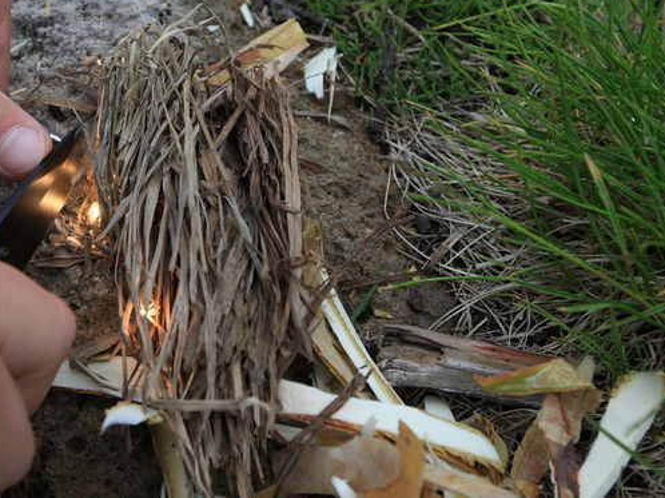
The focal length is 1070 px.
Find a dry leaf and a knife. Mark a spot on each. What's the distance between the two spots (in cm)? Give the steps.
Dry leaf: pixel (537, 379), depth ≈ 40.7 cm
Knife: pixel (34, 203), depth ≈ 42.7 cm
Gap across the image ≈ 20.6 cm
Depth gap = 42.7 - 40.7 = 2.0 cm
Distance = √(gap across the image² + depth gap²) = √(20.6² + 2.0²) = 20.7 cm
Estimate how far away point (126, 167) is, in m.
0.446
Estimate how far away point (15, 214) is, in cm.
41.3
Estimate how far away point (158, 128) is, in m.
0.447
